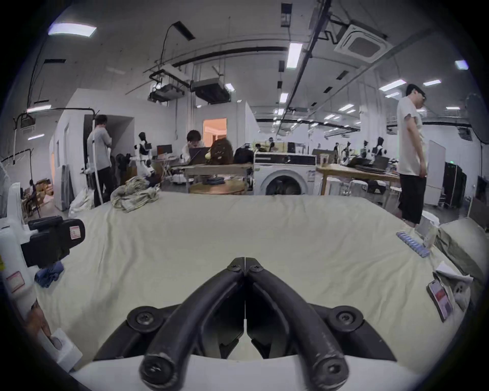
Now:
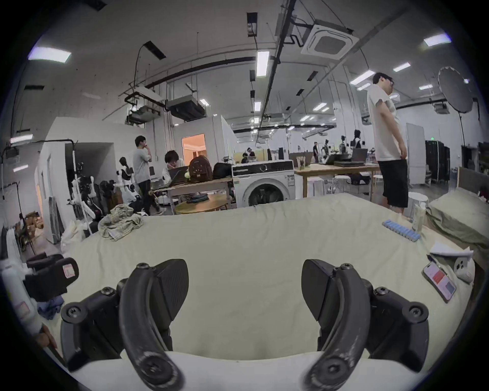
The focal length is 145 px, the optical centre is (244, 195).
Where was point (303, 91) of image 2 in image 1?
[332, 89]
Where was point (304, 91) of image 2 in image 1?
[332, 89]
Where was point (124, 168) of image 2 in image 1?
[142, 143]
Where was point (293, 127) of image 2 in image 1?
[316, 124]
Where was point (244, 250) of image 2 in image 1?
[263, 237]
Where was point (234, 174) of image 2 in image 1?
[255, 161]
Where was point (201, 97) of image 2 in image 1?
[228, 81]
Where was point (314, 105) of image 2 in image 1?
[340, 105]
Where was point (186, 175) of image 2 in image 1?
[207, 155]
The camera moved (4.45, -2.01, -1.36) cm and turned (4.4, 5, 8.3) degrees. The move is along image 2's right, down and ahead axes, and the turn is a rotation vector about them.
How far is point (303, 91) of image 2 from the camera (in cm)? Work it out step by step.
Same point in image 1: (332, 89)
Lens distortion: too large to triangulate
Depth: about 651.7 cm
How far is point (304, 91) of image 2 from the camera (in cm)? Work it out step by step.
Same point in image 1: (332, 89)
Lens distortion: too large to triangulate
Depth: about 654.5 cm
